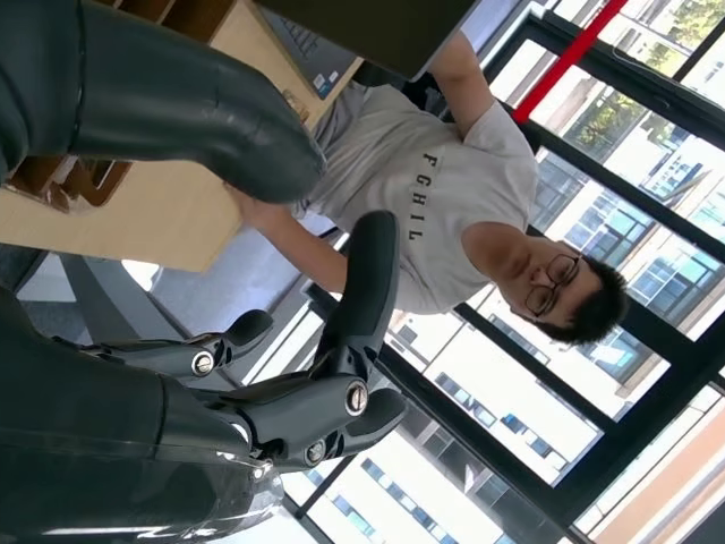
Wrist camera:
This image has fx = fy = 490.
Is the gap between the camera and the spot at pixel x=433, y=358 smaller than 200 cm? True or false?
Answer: false
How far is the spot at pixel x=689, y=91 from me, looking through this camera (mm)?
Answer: 3385 mm
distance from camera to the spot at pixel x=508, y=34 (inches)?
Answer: 136.2 in
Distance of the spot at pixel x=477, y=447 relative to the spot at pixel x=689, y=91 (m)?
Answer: 2.782 m
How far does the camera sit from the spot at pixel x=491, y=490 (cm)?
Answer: 366.4 cm
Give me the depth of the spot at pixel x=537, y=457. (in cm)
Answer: 357.3 cm
